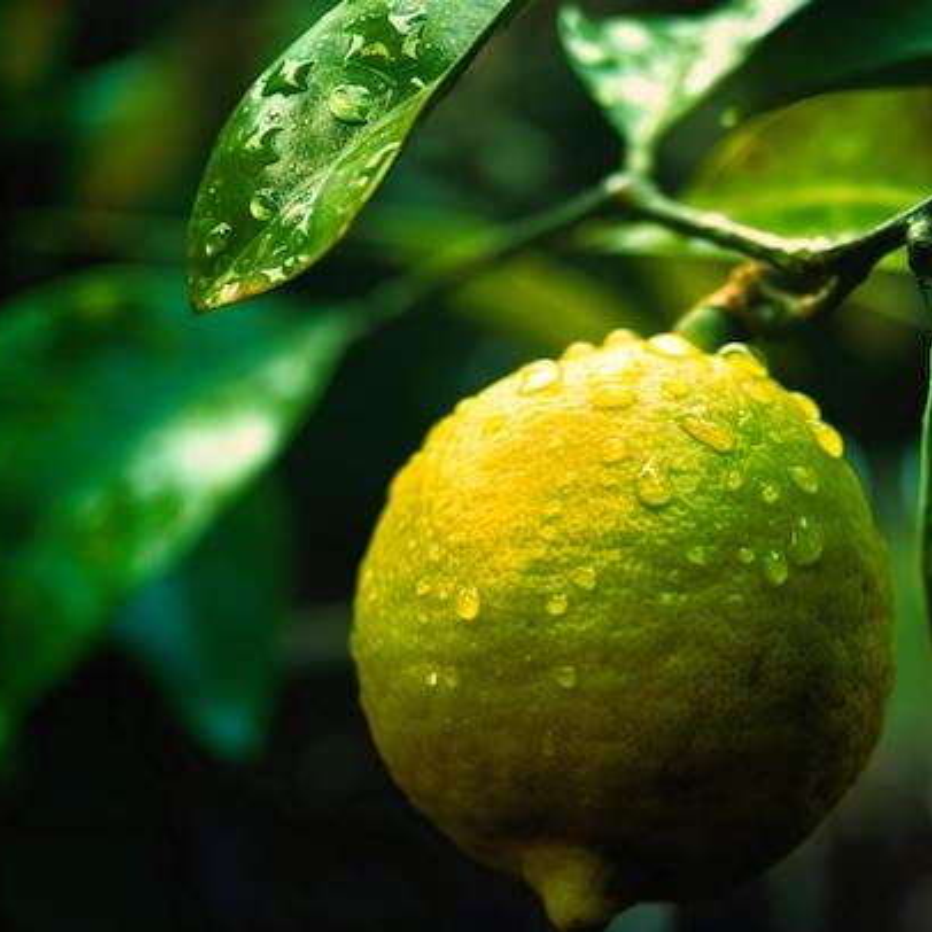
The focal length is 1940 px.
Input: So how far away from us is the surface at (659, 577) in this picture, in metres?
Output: 0.245 metres
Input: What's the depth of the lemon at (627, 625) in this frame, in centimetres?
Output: 24.4 centimetres
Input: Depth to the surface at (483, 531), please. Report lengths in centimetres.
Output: 25.5 centimetres
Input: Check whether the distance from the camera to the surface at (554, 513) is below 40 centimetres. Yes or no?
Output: yes
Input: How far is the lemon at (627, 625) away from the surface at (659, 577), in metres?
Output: 0.007 metres
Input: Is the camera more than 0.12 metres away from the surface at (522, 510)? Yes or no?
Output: yes
